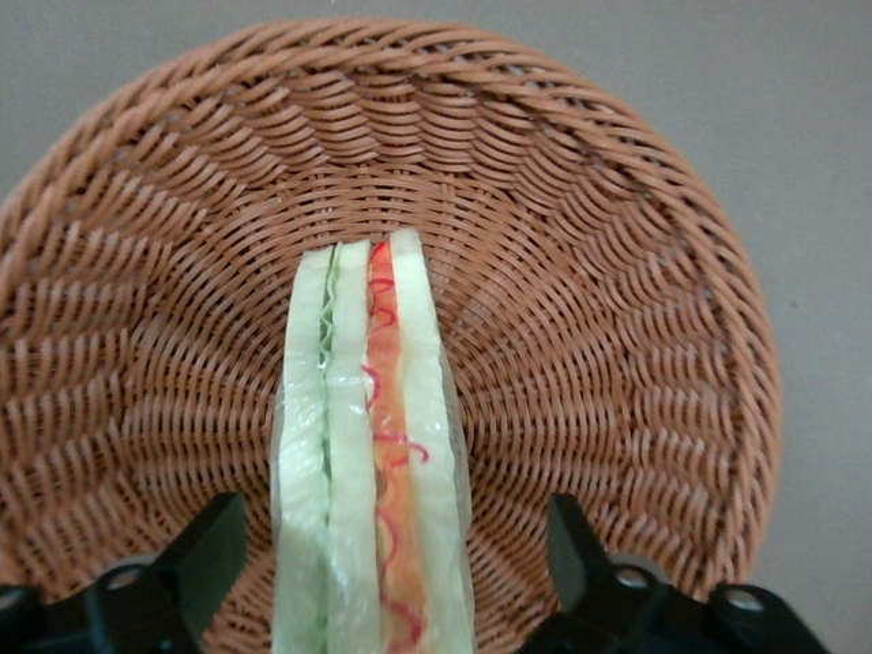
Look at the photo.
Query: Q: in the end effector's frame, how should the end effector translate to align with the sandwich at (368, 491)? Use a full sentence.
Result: Move 0.6cm left and 1.7cm up to align with the sandwich at (368, 491).
